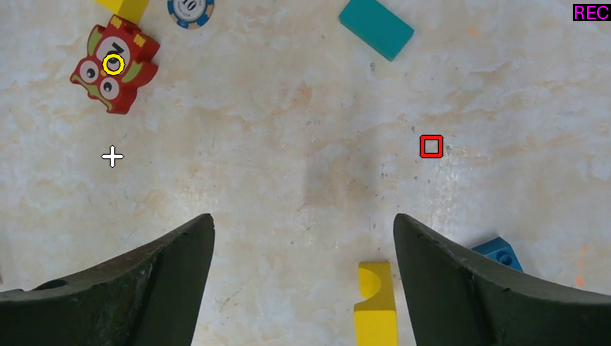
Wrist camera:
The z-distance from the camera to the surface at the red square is 25 cm.
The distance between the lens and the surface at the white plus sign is 30 cm.
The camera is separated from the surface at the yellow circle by 27 cm.
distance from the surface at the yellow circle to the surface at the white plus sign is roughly 8 cm
